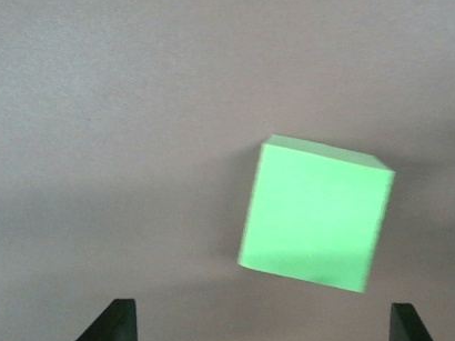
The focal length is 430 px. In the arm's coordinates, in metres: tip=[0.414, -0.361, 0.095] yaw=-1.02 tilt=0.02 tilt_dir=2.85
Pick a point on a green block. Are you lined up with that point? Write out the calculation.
Green block: pixel (315, 216)
Where the gripper would land: (277, 246)
Error right in the picture ≈ 0.022 m
Error up in the picture ≈ 0.034 m
Picture right, in the arm's axes = (cos(yaw), sin(yaw)) = (cos(-1.02), sin(-1.02)) = (0.523, -0.852)
Picture up, in the arm's axes = (-sin(yaw), cos(yaw)) = (0.852, 0.523)
Move = error right · picture right + error up · picture up = 0.022 · (0.523, -0.852) + 0.034 · (0.852, 0.523) = (0.040, -0.001) m
New position = tip + move = (0.414, -0.361) + (0.040, -0.001) = (0.454, -0.362) m
Length of the move = √(0.040² + (-0.001)²) = 0.040 m
Lined up (within 0.02 m)? 0.040 ≥ 0.02, so no
